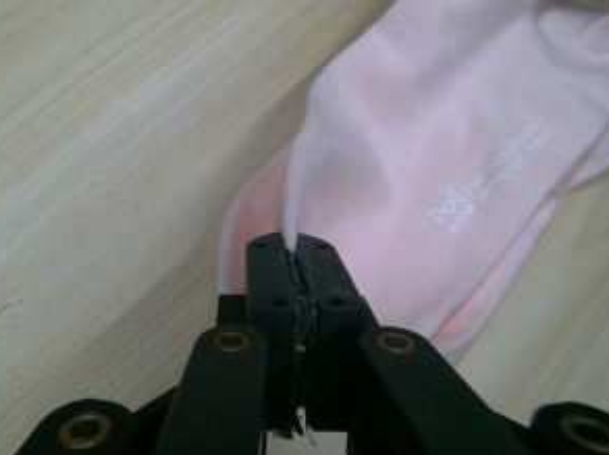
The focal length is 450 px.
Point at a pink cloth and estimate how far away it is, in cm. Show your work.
Location: (487, 98)
Opposite edges: (325, 69), (530, 247)
Size in the image = √((530 - 325)² + (247 - 69)²) = 271 px
Actual size ≈ 8.8 cm
Depth = focal length × actual size / size in the image = 450 × 8.8 / 271 = 14.6 cm
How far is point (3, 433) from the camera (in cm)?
11.7
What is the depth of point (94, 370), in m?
0.124
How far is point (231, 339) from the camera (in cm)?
7.5
